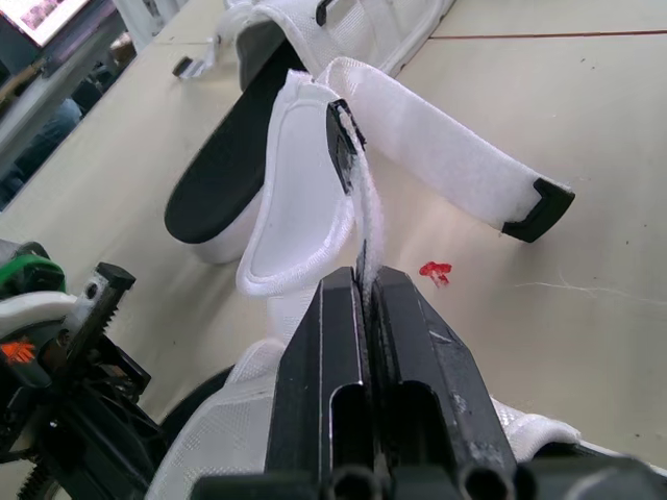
Looking at this photo, what's the depth of the surface at [214, 227]?

The depth is 215 mm.

From the surface at [651, 229], how far is the surface at [148, 460]?

My estimate is 191 mm.

What distance separates the surface at [240, 392] from the camera?

The surface at [240, 392] sits about 126 mm away.

Please tell me the depth of the surface at [620, 125] as seen from the camera.

Depth: 164 mm.

Quick one: depth of the surface at [499, 290]?

151 mm from the camera.

Checking: how far is the surface at [526, 305] from my camera right now?

It's roughly 144 mm from the lens.

